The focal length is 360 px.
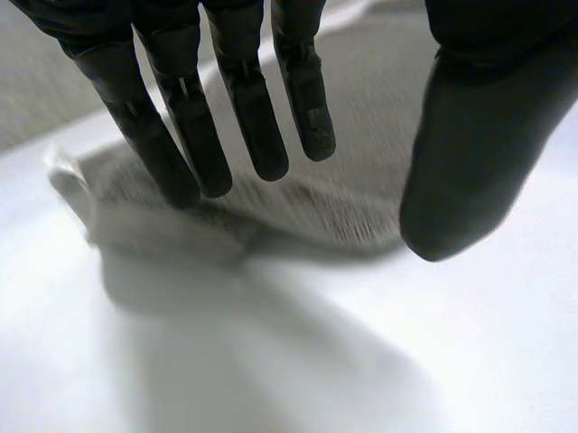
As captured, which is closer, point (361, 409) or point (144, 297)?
point (361, 409)

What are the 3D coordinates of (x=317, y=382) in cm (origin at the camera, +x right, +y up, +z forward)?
(1.3, -7.9, 17.0)

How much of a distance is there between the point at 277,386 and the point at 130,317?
0.11m

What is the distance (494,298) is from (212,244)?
179 millimetres

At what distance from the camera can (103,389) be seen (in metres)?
0.19

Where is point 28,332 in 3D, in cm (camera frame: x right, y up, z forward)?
(-17.0, -7.3, 22.8)

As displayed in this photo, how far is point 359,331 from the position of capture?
18.6cm

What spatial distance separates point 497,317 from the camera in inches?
7.10

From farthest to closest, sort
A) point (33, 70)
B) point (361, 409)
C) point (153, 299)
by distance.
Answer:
point (33, 70), point (153, 299), point (361, 409)

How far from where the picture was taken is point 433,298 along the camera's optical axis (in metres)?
0.19

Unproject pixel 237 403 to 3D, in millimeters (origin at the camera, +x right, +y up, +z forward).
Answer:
(-25, -89, 170)

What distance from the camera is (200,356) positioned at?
0.19 m

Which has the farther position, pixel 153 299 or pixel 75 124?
pixel 75 124

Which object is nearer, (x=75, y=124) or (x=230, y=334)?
(x=230, y=334)

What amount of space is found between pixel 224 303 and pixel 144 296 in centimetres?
5.8

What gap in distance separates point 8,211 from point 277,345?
35.9 centimetres

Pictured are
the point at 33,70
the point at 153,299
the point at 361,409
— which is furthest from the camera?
the point at 33,70

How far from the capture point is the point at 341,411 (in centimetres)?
15.9

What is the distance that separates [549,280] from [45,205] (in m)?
0.43

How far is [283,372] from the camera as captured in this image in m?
0.18

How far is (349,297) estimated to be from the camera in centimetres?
20.1

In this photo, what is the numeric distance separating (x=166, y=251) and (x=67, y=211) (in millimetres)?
154

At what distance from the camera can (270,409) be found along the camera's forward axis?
0.542 ft
